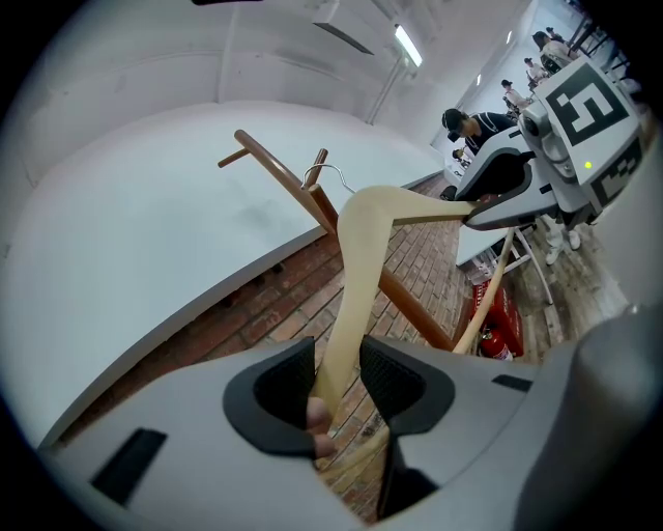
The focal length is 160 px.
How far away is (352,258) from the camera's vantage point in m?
0.11

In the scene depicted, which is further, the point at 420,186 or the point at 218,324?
the point at 420,186

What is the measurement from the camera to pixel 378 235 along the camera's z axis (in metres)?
0.12

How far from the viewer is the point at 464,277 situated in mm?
937

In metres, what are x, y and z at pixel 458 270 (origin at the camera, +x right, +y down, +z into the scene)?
(0.896, 0.052, 0.949)

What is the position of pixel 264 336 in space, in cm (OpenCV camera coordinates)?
(-19.3, 20.7, 39.5)

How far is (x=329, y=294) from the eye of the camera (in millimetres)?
532

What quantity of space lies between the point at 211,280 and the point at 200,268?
4.4 centimetres

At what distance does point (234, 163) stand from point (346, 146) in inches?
32.41

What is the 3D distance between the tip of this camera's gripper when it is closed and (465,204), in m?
0.19

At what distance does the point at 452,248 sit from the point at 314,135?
1340 mm

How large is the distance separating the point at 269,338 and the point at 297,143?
95.5 cm

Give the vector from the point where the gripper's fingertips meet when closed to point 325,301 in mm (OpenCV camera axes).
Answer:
(-34, 75, 405)

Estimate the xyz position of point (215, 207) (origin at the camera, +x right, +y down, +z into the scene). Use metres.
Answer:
(-0.336, -0.158, 0.372)

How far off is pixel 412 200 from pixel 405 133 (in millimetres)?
4790

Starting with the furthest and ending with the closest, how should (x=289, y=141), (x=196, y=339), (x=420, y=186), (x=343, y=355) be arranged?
(x=420, y=186)
(x=289, y=141)
(x=196, y=339)
(x=343, y=355)

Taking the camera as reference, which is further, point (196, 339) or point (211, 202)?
point (211, 202)

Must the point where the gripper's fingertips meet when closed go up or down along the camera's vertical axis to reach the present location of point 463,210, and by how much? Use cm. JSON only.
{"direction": "up", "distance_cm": 11.2}

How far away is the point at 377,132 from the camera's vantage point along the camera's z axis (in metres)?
1.86

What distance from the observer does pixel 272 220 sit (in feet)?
1.38

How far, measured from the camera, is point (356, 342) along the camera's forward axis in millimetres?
93

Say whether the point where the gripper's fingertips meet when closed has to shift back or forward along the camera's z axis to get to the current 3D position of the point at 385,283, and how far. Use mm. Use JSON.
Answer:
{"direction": "forward", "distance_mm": 119}

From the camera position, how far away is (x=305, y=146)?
75.0 cm

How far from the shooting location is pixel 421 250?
87.6 centimetres

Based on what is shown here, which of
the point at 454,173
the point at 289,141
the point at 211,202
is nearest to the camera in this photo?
the point at 211,202

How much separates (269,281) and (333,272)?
0.747 ft

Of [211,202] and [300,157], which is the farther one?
[300,157]
